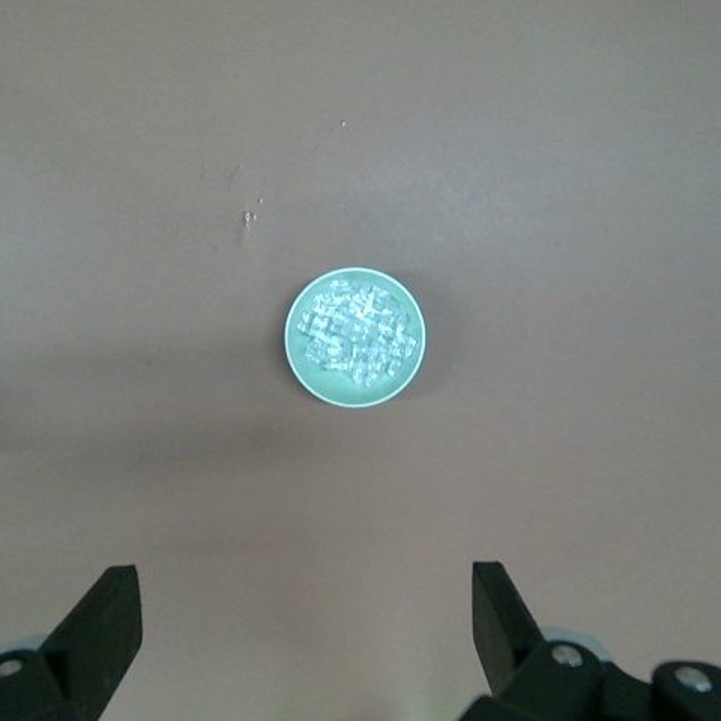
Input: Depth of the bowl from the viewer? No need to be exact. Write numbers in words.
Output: fifty-eight centimetres
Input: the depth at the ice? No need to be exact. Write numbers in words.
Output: fifty-nine centimetres
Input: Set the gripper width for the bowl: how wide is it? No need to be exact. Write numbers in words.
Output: fourteen centimetres
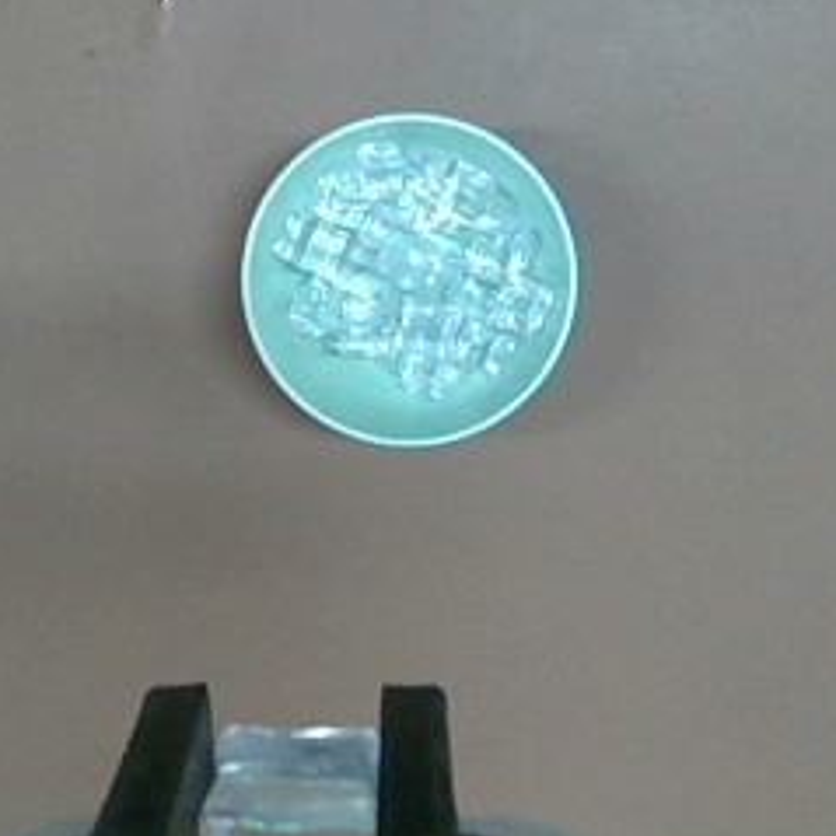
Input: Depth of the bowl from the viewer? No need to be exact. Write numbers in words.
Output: fifty-seven centimetres
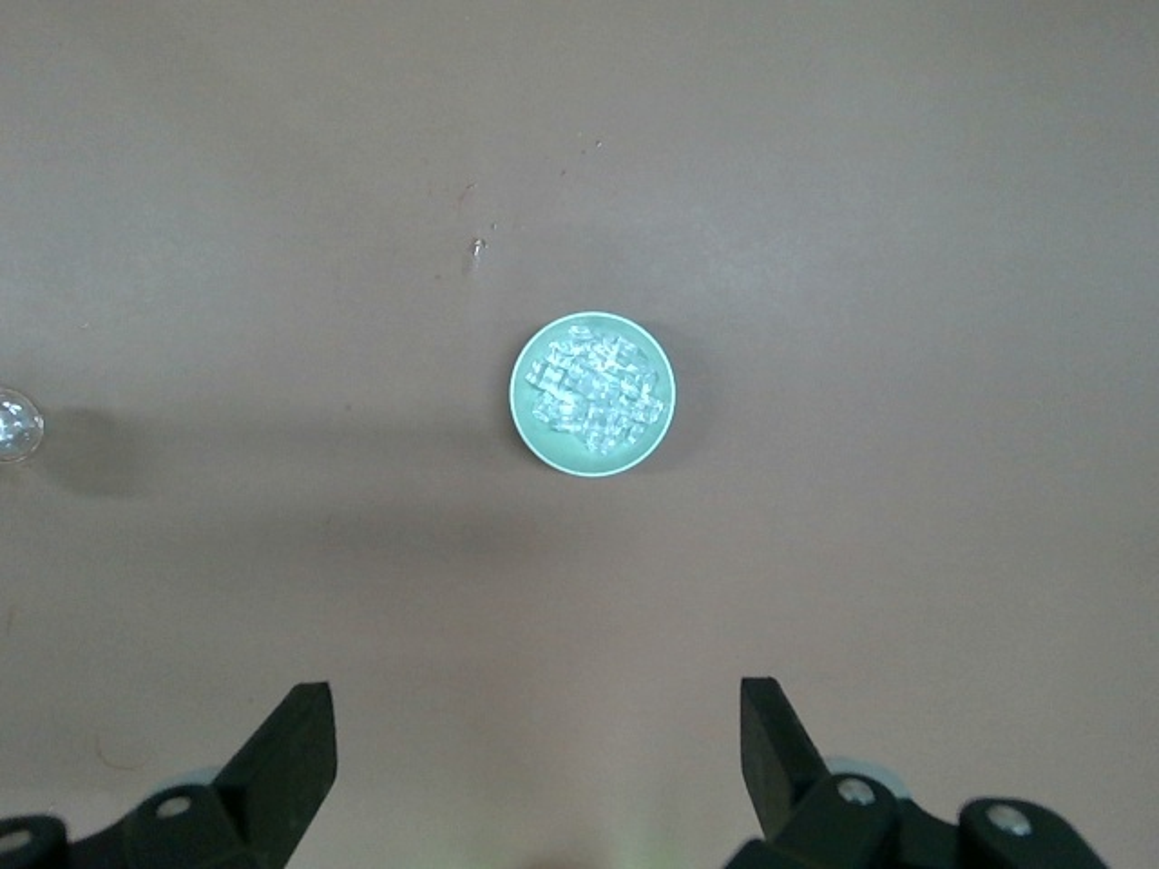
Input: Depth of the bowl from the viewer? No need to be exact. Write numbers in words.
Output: sixty centimetres
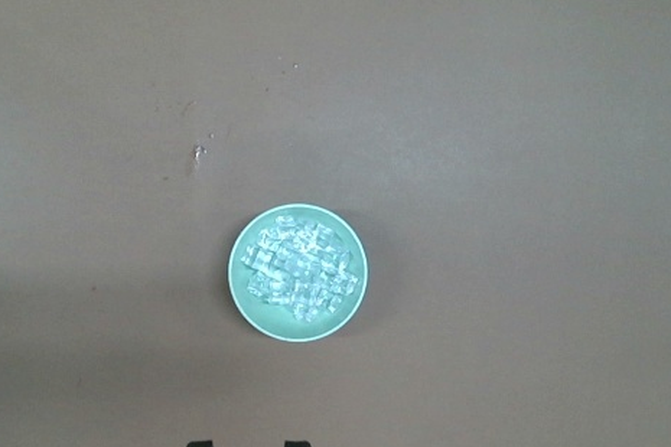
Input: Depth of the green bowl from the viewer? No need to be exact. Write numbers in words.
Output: fifty-seven centimetres
